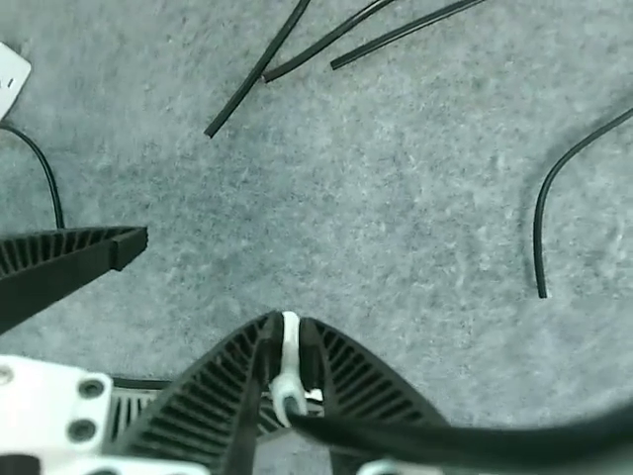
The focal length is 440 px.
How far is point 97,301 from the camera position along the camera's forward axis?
0.270 m

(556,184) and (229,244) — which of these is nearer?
(556,184)

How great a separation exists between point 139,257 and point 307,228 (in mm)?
105

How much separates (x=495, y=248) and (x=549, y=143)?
0.058 metres

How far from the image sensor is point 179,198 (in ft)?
0.871

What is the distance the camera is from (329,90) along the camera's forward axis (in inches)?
9.88

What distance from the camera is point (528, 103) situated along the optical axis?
0.732ft

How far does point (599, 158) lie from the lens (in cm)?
21.2

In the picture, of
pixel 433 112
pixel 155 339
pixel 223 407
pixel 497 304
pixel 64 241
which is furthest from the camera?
pixel 155 339

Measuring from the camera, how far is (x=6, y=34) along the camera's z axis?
1.053 feet

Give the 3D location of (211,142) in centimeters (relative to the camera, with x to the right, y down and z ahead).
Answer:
(-6.9, -5.7, 26.6)

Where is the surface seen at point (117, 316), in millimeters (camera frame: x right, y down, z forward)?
(-125, 46, 265)

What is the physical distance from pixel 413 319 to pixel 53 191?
238 millimetres

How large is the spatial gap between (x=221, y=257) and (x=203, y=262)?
0.45 inches

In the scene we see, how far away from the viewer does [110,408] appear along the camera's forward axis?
10.7cm

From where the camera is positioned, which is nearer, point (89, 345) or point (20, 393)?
point (20, 393)

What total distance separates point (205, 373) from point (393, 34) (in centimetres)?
21.3

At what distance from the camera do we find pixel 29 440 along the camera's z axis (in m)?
0.092

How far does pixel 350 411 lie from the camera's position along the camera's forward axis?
3.46 inches

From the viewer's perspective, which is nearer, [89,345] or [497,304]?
[497,304]

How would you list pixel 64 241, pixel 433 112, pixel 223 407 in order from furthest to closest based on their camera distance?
pixel 433 112 → pixel 64 241 → pixel 223 407

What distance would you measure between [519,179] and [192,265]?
7.16 inches

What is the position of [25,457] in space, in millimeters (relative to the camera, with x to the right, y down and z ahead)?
(-62, 45, 91)
